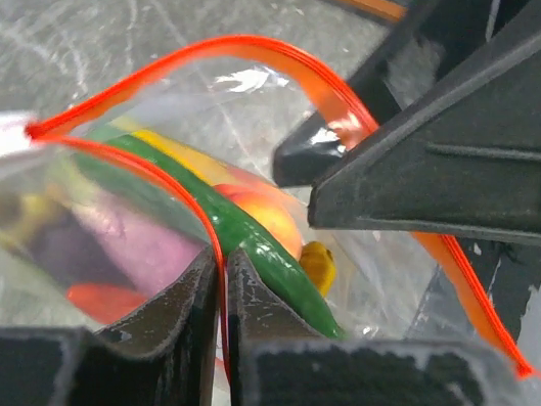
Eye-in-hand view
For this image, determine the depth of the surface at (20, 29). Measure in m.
0.359 metres.

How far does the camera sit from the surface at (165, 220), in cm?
19.6 centimetres.

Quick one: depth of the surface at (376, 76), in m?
0.157 metres.

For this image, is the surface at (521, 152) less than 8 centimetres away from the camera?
No.

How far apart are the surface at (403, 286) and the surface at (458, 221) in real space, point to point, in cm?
33.2 centimetres.

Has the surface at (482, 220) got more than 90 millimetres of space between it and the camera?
Yes.

